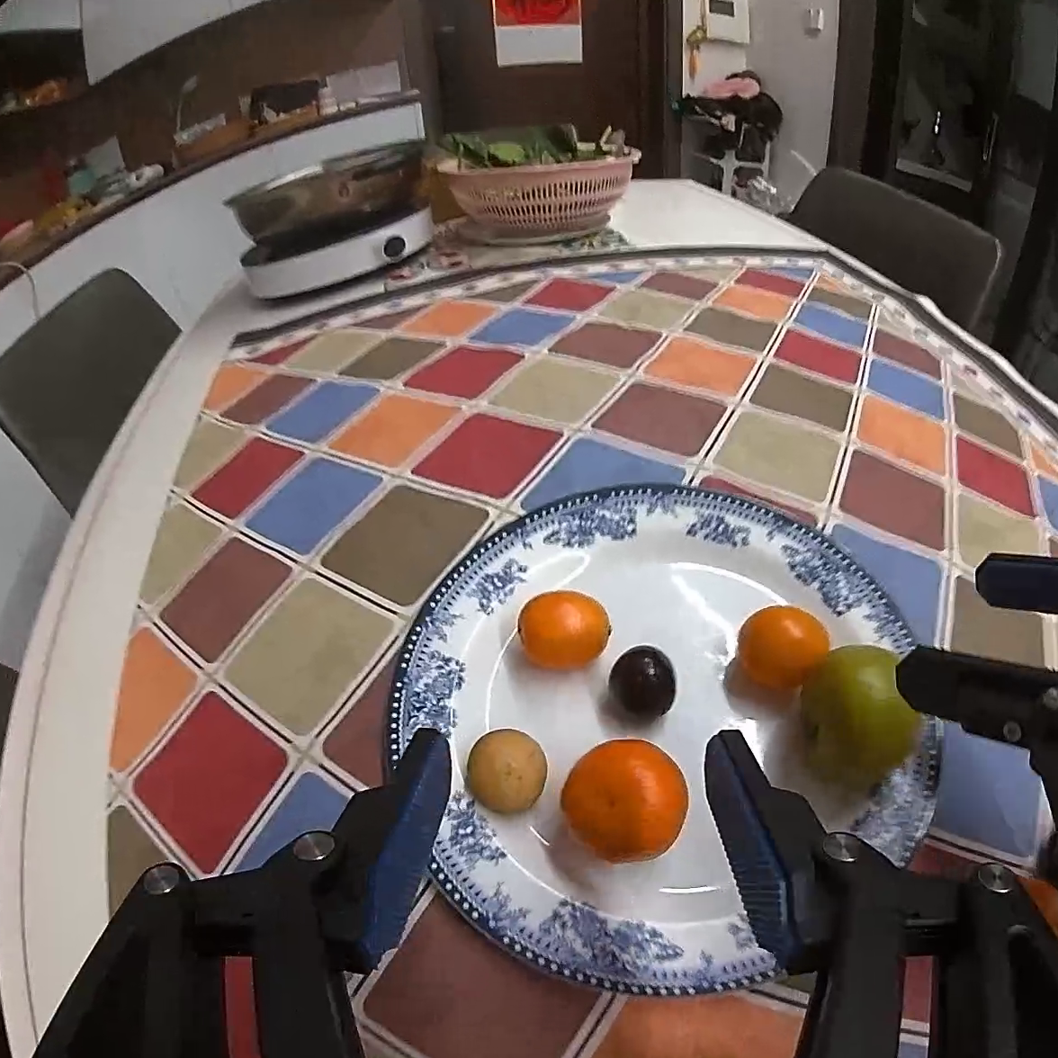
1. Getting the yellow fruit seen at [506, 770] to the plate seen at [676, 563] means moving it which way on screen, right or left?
right
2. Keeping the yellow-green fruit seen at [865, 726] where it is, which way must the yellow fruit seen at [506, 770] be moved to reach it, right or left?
right
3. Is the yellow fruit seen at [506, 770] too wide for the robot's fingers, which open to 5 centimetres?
No.
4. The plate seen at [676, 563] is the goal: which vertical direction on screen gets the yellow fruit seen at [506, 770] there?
up
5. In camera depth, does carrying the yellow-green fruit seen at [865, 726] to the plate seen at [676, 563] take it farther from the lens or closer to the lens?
farther
